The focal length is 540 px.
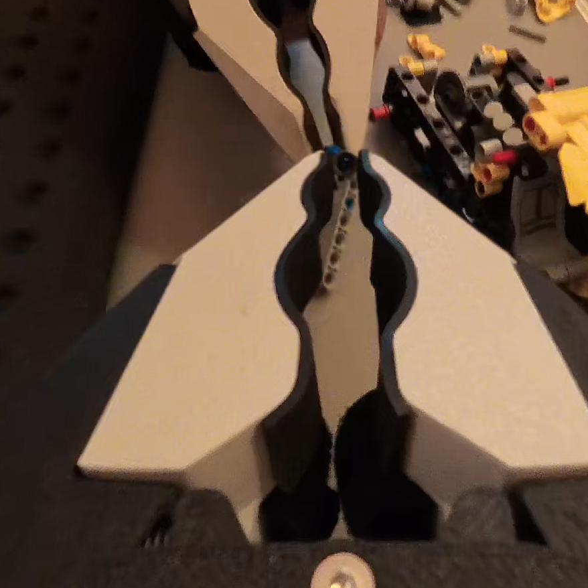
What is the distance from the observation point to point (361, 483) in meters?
0.177

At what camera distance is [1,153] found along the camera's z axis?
0.214m

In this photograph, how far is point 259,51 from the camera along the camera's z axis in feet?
0.525

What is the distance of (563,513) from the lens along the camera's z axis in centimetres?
6.0

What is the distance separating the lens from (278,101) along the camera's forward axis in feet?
0.524

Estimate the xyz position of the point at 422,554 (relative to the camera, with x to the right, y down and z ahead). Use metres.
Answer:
(0.013, 0.025, 0.055)

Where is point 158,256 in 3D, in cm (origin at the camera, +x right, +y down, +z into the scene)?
(-5.1, -1.7, 21.8)

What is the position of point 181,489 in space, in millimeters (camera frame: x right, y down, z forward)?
(-12, 22, 68)

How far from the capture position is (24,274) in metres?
0.191

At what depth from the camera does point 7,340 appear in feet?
0.593

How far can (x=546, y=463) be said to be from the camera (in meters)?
0.065

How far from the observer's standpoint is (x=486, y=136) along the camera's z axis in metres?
0.223
